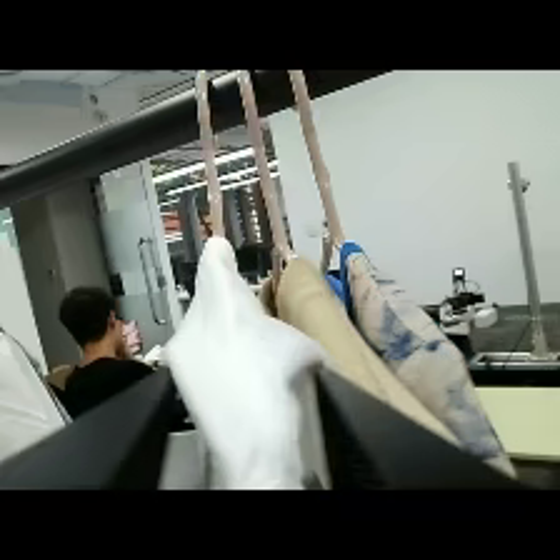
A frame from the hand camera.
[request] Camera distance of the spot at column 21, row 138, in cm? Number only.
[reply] 504.2
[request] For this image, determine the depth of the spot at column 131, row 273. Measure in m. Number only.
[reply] 5.109
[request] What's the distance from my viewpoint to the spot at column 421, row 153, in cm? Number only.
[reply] 289.7
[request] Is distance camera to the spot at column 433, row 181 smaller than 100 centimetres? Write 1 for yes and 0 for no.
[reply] 0
